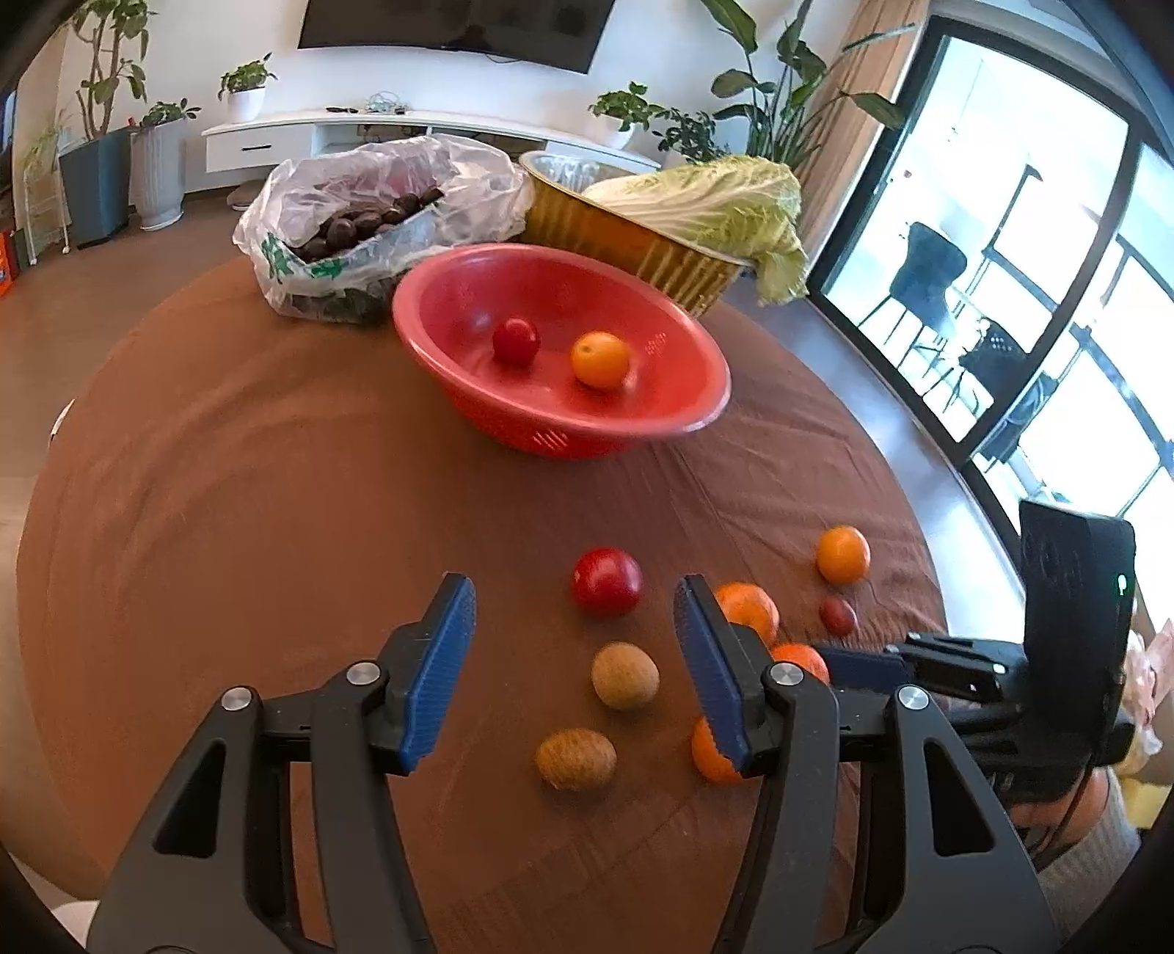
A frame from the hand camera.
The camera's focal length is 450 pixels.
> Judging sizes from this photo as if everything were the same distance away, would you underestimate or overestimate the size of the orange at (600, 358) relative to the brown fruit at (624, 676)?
underestimate
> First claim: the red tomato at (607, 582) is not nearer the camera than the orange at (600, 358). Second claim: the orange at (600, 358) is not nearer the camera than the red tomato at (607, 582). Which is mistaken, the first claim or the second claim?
the first claim
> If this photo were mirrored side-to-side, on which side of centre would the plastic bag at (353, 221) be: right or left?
right
